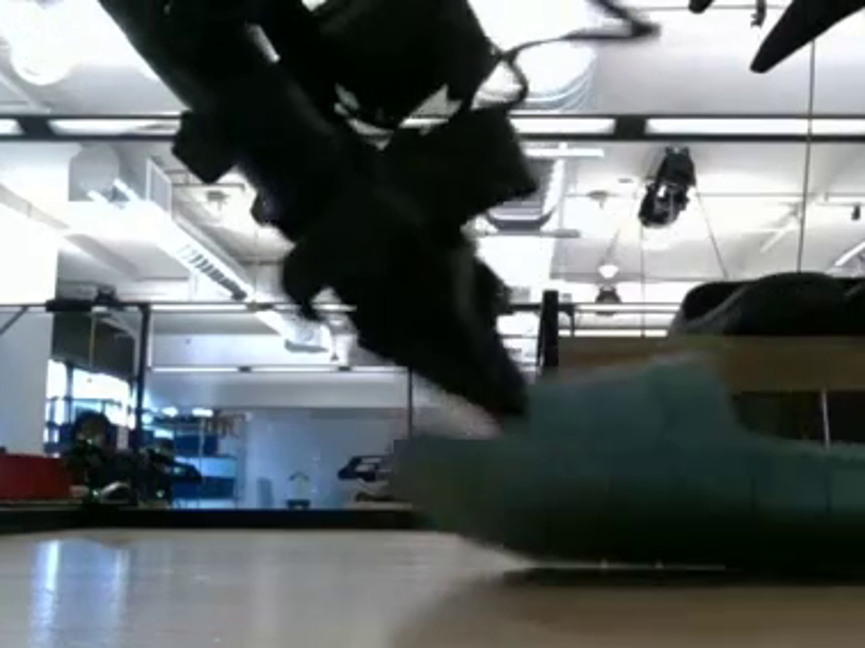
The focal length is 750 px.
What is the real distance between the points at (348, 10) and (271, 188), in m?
0.092
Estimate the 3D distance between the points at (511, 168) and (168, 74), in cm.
17.4
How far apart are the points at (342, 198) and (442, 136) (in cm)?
8.5
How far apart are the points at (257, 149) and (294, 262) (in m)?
0.108
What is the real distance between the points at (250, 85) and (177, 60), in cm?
3.9
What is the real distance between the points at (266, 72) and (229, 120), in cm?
2.8
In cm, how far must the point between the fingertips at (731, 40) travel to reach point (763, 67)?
2.3
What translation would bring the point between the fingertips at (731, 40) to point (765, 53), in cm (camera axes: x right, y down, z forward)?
2.1, 0.2, 1.0
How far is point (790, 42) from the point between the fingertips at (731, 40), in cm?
3.0
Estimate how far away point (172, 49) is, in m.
0.349
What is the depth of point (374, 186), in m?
0.263
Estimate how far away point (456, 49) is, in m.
0.362
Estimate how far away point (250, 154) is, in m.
0.347
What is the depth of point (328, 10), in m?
0.367
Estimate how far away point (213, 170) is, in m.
0.377
